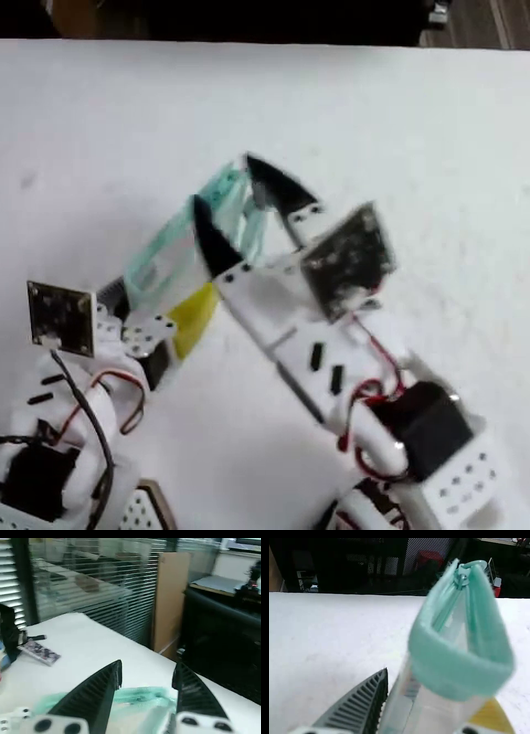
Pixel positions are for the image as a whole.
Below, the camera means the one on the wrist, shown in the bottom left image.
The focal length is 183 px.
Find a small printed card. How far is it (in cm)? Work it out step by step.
Position in the image: (38, 649)
Edge pixels: (24, 644), (56, 661)
Size in the image = sqrt((56 - 24)**2 + (661 - 644)**2) = 36 px
Actual size ~ 9.4 cm
Depth = focal length * actual size / size in the image = 183 * 9.4 / 36 = 47.8 cm
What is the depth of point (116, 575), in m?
0.88
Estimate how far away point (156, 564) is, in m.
1.05
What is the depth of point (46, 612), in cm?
69.4
